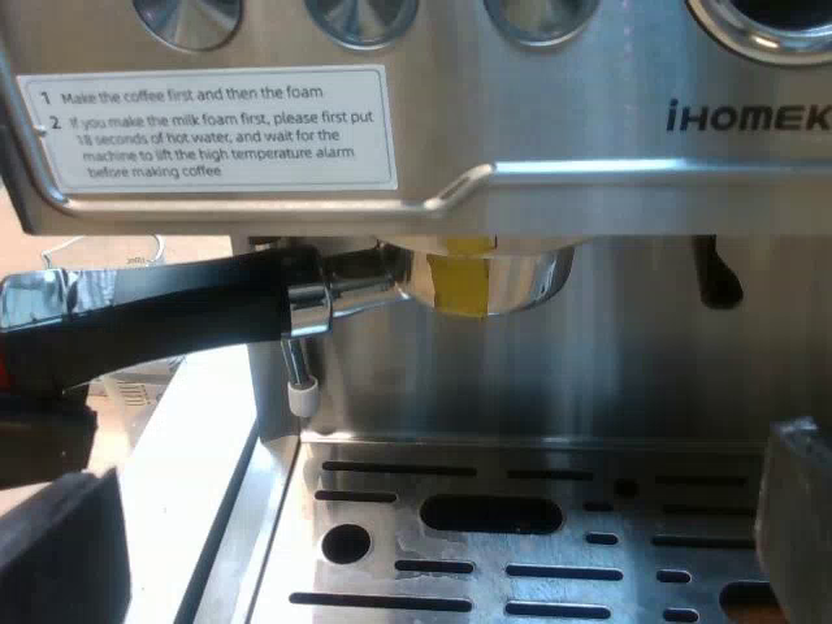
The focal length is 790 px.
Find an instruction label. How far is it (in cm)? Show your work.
Position in the image: (208, 130)
Edges: (43, 138), (390, 129)
Size in the image = √((390 - 43)² + (138 - 129)²) = 347 px
Real size ≈ 6.8 cm
Depth = focal length · real size / size in the image = 790 · 6.8 / 347 = 15.5 cm
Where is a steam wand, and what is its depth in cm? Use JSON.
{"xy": [299, 377], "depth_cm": 32.8}
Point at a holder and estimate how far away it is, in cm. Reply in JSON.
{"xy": [488, 280], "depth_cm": 20.7}
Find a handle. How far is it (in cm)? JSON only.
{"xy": [170, 317], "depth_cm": 20.9}
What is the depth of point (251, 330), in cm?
22.1
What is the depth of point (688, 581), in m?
0.29
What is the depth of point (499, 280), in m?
0.21
